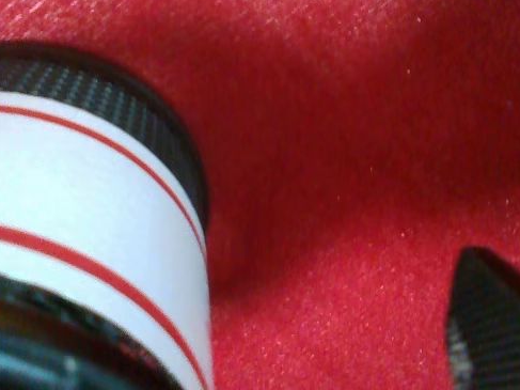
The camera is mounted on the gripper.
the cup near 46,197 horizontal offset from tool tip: Left by 3.2 cm.
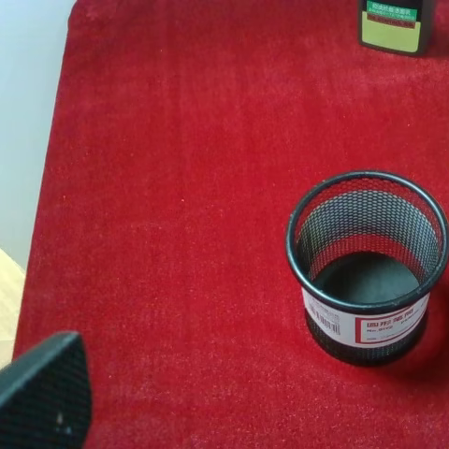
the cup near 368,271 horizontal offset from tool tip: Right by 4.5 cm.
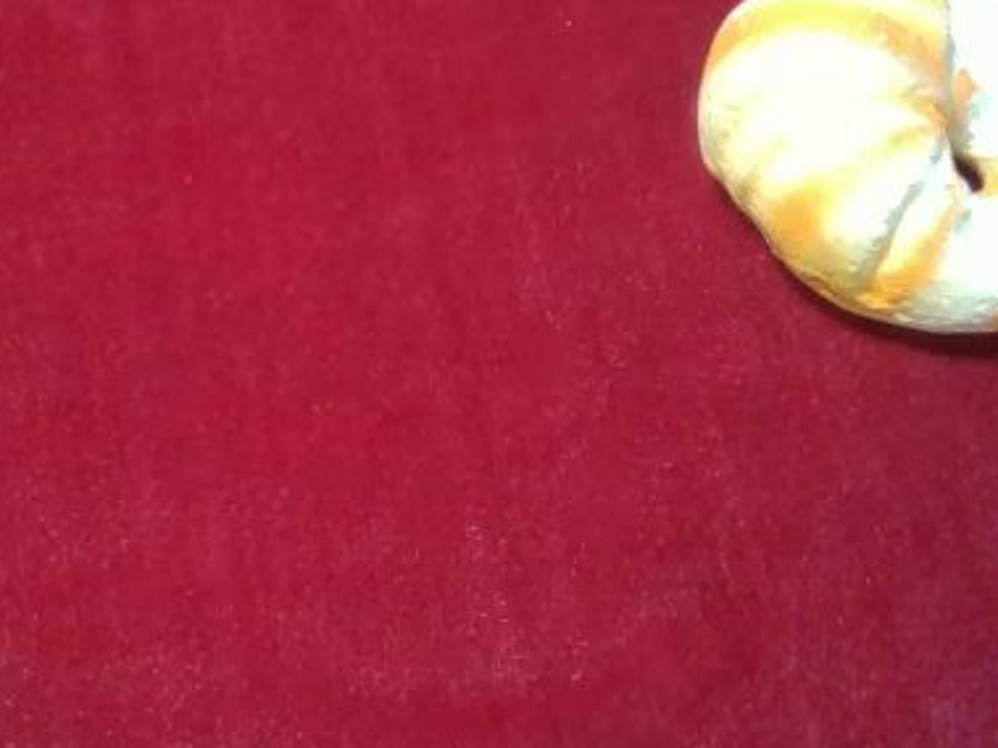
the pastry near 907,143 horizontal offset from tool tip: Right by 14.8 cm.
